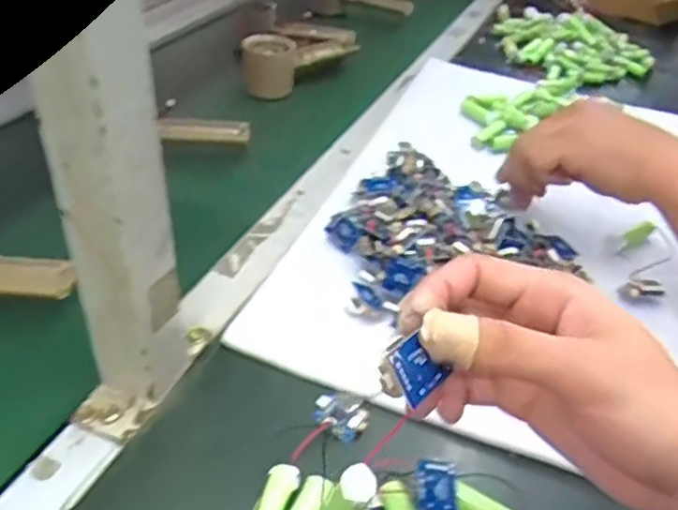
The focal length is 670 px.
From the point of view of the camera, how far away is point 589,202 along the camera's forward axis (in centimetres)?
62.9

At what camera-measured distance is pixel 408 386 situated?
231mm

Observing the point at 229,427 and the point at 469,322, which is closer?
the point at 469,322

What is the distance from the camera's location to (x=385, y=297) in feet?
1.544

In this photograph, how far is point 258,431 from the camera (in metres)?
0.440

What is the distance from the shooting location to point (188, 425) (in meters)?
0.432

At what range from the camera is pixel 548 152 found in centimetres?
49.6

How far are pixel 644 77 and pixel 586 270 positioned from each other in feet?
1.674

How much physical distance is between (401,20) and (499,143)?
374 millimetres

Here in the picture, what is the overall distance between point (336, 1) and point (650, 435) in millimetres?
919

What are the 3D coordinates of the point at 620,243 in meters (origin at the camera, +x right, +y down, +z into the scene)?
(0.230, -0.010, 0.547)

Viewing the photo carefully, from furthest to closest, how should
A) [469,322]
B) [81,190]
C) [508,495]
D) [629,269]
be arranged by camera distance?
[629,269] > [508,495] > [81,190] > [469,322]

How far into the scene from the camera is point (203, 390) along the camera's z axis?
1.427 ft

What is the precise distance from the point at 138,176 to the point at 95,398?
0.498ft

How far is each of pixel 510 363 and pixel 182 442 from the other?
26.8 cm

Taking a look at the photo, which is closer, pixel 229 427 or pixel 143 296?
pixel 143 296

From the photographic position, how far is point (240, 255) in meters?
0.526

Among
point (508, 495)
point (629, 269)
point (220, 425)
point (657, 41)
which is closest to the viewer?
point (508, 495)

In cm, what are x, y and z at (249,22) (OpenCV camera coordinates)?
(-11.1, -28.8, 83.2)

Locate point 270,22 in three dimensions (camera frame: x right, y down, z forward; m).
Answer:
(-0.088, -0.298, 0.860)

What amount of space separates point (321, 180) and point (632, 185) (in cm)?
26.6

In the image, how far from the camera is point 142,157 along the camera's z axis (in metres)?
0.322
